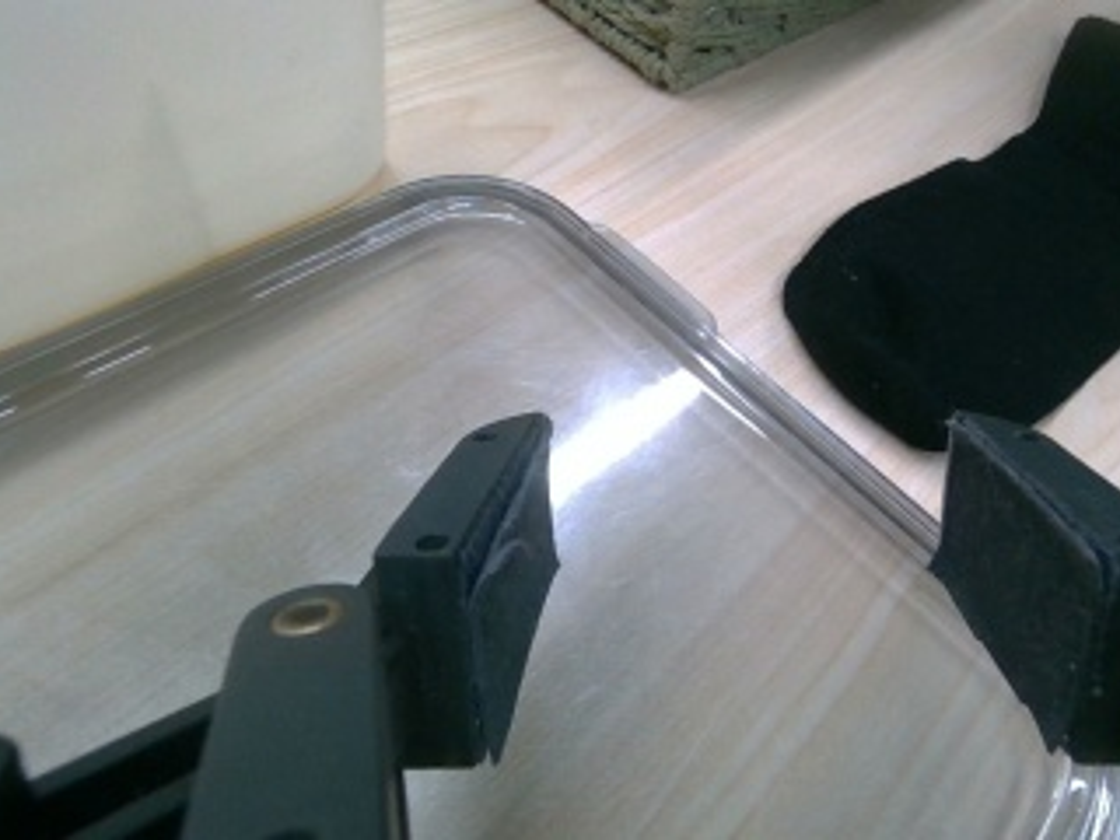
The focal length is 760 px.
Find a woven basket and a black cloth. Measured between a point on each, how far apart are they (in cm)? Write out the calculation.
Woven basket: pixel (684, 40), depth ≈ 22.7 cm
Black cloth: pixel (971, 288), depth ≈ 21.6 cm
Gap across the image ≈ 11.2 cm
Depth gap = 22.7 - 21.6 = 1.1 cm
Distance = sqrt(gap across the image^2 + depth gap^2) = sqrt(11.2^2 + 1.1^2) = 11.3 cm
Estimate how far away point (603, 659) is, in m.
0.141
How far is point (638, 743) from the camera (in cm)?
13.5
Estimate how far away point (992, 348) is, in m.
0.206
